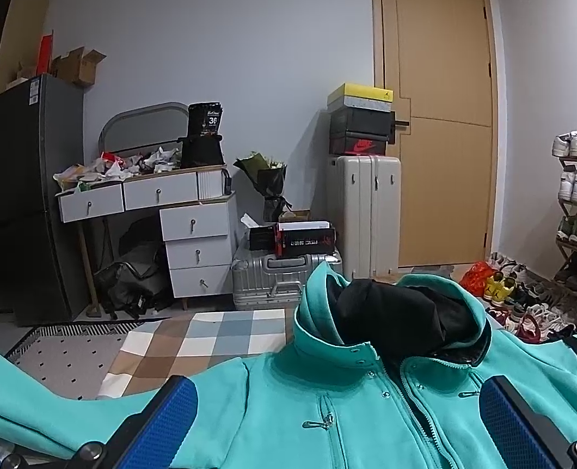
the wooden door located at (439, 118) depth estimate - 6.1 feet
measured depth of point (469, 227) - 6.6 feet
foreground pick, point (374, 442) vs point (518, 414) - point (518, 414)
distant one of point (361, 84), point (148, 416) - point (361, 84)
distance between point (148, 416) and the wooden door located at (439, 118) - 7.1 feet
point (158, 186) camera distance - 4.7 feet
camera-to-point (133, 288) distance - 5.1 feet
